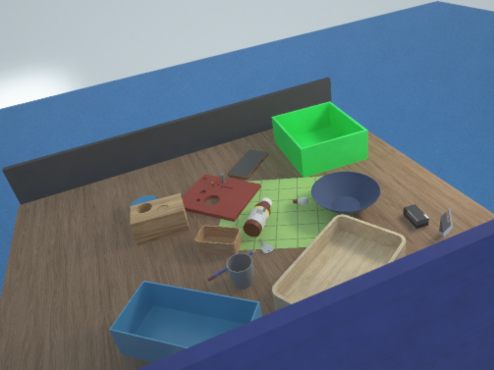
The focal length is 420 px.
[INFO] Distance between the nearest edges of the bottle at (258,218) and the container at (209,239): 0.5 inches
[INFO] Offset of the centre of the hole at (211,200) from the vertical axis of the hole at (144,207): 7.0 inches
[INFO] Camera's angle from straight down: 56°
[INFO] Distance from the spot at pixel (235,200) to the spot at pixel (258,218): 5.7 inches
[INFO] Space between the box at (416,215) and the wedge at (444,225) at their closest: 1.3 inches
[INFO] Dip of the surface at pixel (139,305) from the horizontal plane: 90°
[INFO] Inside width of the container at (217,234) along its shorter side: 2.2 inches
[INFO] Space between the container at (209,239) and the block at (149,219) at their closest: 2.0 inches
